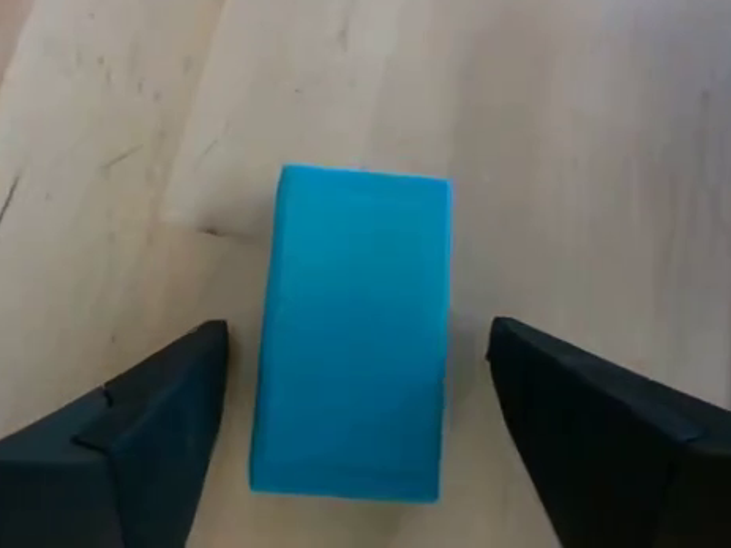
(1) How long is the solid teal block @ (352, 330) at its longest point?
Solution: roughly 5.9 centimeters
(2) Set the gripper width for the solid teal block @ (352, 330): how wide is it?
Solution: roughly 3.4 centimeters
